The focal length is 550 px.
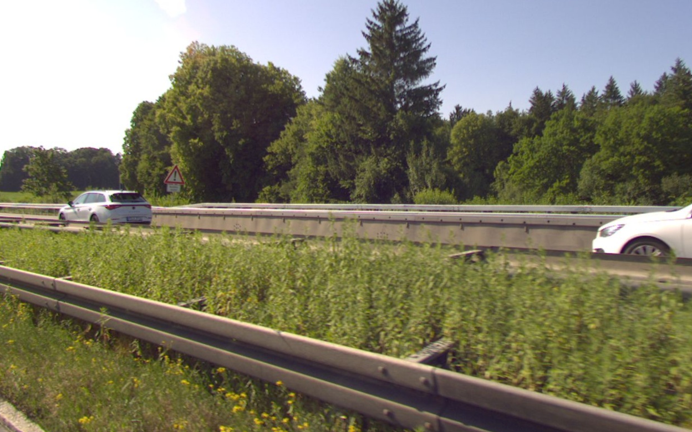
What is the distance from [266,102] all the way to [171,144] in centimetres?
2301

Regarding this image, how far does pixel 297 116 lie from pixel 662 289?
212ft

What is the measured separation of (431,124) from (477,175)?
15.5 ft

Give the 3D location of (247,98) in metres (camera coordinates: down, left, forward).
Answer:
(-13.24, 11.42, 63.79)

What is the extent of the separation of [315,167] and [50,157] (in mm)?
32333

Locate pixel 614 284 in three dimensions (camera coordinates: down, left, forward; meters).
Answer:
(0.34, -1.34, 2.76)

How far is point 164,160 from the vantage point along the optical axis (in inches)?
3090

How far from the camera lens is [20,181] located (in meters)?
56.8

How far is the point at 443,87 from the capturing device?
3956cm

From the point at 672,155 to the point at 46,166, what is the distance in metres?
71.9

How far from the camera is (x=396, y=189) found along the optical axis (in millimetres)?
39347

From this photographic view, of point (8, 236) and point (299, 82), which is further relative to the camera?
point (299, 82)

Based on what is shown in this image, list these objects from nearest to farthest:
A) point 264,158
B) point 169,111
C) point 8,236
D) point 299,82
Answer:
point 8,236 → point 264,158 → point 169,111 → point 299,82

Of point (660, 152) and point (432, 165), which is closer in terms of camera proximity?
point (432, 165)

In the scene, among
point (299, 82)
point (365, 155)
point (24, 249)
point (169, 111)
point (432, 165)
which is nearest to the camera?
point (24, 249)

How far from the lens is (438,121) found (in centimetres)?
3754

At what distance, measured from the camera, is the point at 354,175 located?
39767 mm

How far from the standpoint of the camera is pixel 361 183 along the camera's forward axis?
37.2m

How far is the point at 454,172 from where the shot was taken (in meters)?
36.0

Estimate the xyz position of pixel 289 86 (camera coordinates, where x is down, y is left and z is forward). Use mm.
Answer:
(-16497, 7319, 71547)

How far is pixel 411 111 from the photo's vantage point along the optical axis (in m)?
37.7

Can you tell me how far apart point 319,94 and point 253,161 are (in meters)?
11.8

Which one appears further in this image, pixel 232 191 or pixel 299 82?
pixel 299 82
